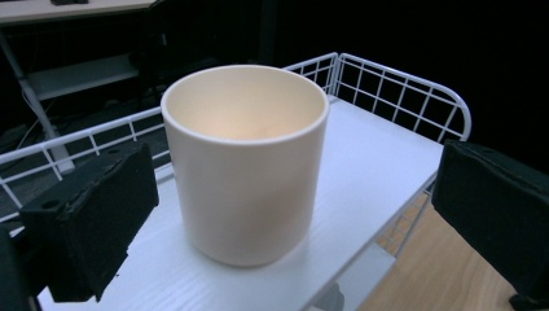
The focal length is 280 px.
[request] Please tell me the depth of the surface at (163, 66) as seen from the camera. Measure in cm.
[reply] About 171.7 cm.
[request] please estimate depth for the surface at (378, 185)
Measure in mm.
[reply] About 222 mm.
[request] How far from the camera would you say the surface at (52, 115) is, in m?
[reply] About 1.763 m.
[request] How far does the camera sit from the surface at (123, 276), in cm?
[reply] About 15.6 cm.
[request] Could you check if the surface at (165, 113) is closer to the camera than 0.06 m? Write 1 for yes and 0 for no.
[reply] 0
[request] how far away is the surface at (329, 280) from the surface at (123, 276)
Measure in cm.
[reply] About 11.6 cm.
